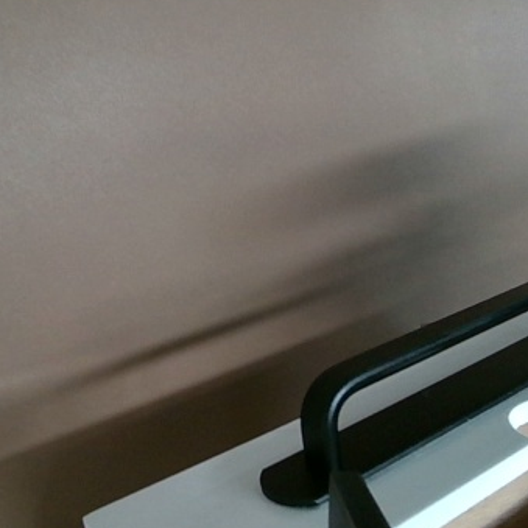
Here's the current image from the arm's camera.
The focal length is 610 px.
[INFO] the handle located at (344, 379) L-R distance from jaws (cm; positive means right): 6.4
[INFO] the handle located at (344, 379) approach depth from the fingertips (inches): 2.0
